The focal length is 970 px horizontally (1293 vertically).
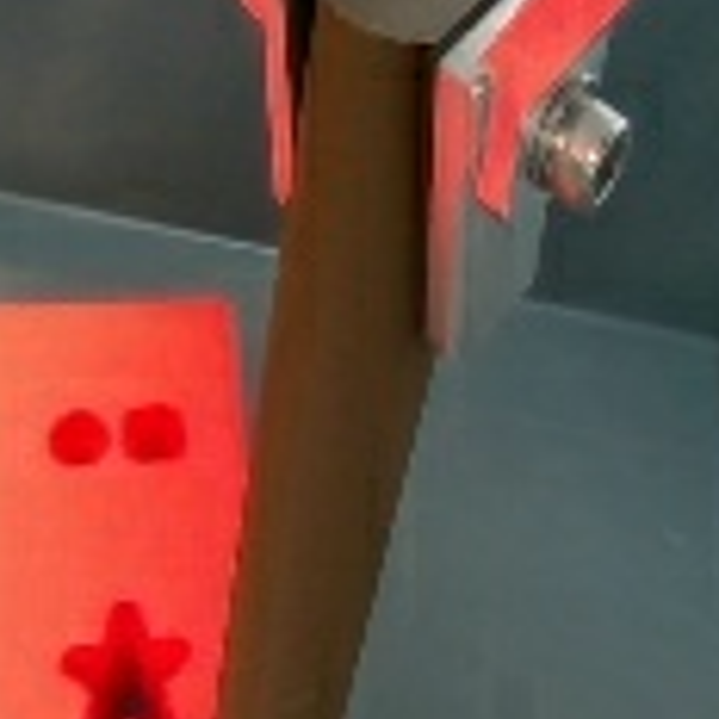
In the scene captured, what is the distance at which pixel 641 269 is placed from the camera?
0.458 meters

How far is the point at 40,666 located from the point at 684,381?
308 mm

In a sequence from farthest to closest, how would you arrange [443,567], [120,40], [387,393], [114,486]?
1. [120,40]
2. [443,567]
3. [114,486]
4. [387,393]

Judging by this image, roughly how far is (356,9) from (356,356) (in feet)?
0.126

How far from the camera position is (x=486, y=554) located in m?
0.391

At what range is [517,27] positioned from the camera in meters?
0.114

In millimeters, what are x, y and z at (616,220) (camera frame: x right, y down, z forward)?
(118, -47, 448)

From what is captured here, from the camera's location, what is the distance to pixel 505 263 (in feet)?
0.440

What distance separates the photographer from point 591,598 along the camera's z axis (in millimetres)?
388

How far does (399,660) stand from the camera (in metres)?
0.360

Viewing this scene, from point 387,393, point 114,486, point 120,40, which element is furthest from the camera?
point 120,40

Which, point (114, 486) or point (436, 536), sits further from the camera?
point (436, 536)

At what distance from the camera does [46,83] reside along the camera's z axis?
42.4 centimetres

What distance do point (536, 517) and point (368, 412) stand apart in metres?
0.268

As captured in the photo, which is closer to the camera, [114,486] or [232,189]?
[114,486]

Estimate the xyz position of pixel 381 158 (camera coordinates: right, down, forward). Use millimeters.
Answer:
(3, -20, 128)

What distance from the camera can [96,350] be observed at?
34.7 cm

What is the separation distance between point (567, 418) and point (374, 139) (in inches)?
12.68

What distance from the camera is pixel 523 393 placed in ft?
1.432

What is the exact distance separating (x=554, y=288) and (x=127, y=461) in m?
0.226

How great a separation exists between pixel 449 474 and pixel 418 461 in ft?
0.045

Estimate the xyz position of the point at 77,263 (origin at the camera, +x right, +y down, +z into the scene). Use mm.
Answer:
(-126, -32, 432)

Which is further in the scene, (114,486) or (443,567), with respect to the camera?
(443,567)
